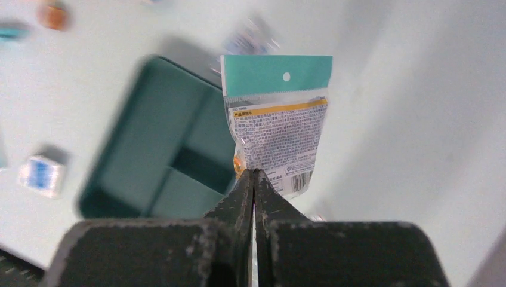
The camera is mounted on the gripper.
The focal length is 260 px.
How long does the teal header strip measure from end to end? (Unit: centimetres)
6 cm
Would a ruler show the teal header strip as wider than 0.9 cm? (Y/N)
Y
Do you think the dark teal tray or the packet at pixel x=274, y=85 is closer to the camera?
the packet
